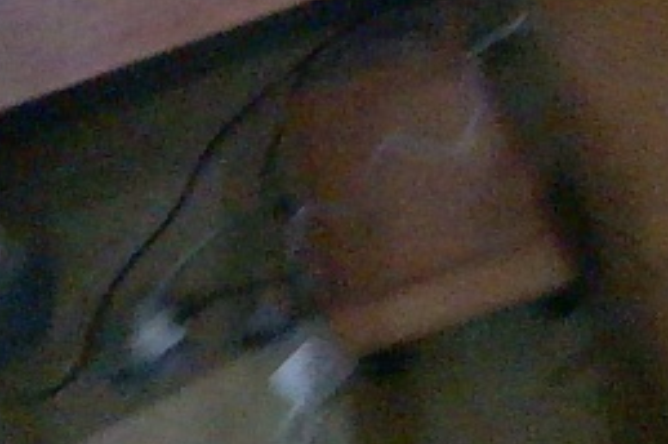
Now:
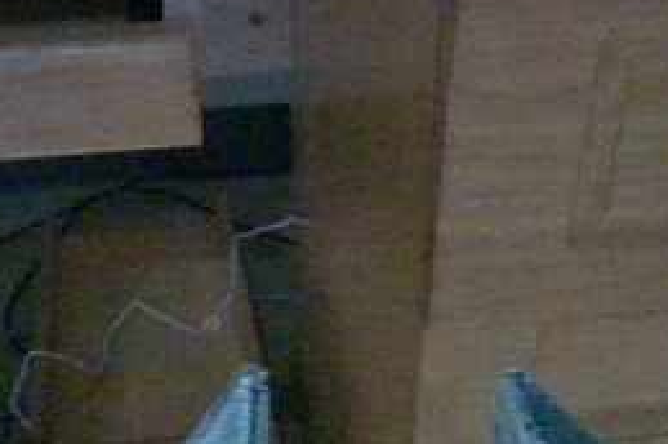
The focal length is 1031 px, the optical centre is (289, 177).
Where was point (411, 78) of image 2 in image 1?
out of view
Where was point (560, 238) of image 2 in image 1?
out of view
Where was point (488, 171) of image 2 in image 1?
out of view
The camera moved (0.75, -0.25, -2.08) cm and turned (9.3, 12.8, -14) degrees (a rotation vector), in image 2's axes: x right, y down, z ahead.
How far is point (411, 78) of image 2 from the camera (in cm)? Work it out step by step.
Same point in image 1: out of view, so can't triangulate
Depth ≈ 46.2 cm
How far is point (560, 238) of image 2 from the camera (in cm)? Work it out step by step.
Same point in image 1: out of view, so can't triangulate
Depth ≈ 46.3 cm
